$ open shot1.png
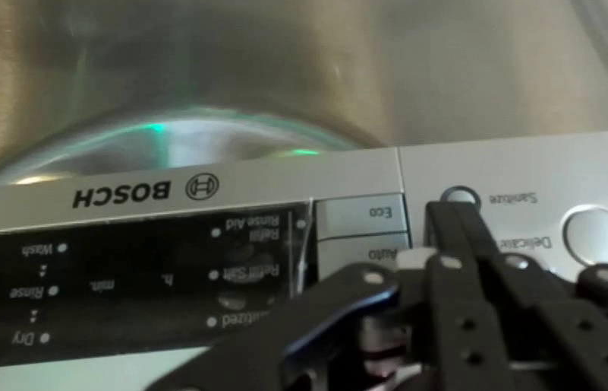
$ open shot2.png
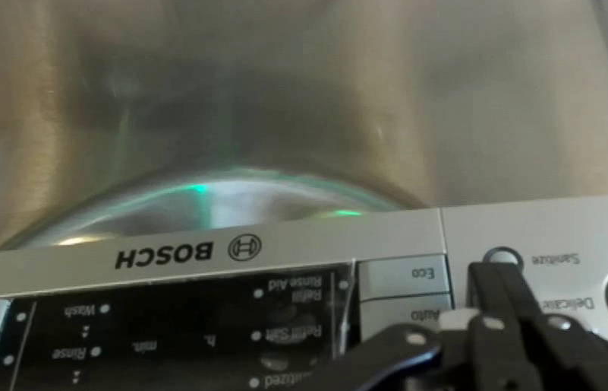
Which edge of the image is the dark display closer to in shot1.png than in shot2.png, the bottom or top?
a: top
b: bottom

a

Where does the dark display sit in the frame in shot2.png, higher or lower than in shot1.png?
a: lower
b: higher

a

